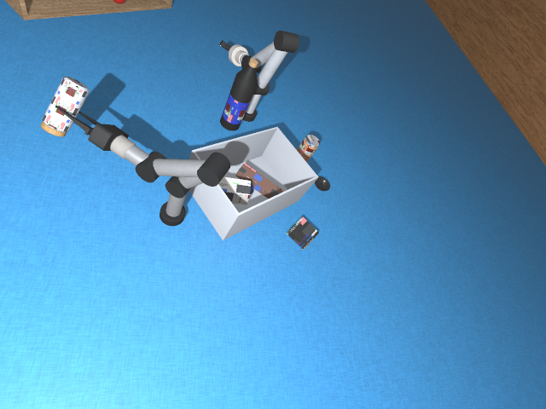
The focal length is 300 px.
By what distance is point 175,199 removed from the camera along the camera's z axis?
86.7 cm

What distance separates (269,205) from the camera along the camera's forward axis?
100.5 centimetres

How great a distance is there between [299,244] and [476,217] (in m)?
1.238

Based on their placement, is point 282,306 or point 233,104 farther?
point 233,104

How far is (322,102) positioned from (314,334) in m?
1.266

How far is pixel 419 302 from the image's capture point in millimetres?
1213

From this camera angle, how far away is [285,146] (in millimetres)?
1169

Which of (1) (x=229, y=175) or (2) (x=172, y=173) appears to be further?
(1) (x=229, y=175)

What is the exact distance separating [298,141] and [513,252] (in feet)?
4.513

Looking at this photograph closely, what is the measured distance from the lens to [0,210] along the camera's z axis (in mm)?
796

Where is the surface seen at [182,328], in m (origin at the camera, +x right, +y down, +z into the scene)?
(-0.247, 0.338, 0.819)

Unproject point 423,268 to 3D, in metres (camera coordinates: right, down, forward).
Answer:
(0.663, 0.284, 1.326)

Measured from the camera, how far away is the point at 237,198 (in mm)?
1054

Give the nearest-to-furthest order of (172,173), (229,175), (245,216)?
(172,173) → (245,216) → (229,175)

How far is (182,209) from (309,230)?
1.526ft

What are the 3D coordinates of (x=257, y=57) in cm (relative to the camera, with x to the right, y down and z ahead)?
(-6.3, -59.2, 121.1)

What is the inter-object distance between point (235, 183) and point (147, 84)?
0.615m

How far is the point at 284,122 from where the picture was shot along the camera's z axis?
4.878 ft

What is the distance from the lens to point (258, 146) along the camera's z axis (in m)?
1.201

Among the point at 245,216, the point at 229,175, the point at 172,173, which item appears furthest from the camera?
the point at 229,175

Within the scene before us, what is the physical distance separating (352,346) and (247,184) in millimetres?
646

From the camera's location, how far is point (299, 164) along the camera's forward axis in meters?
1.148

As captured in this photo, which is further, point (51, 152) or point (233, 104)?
point (233, 104)
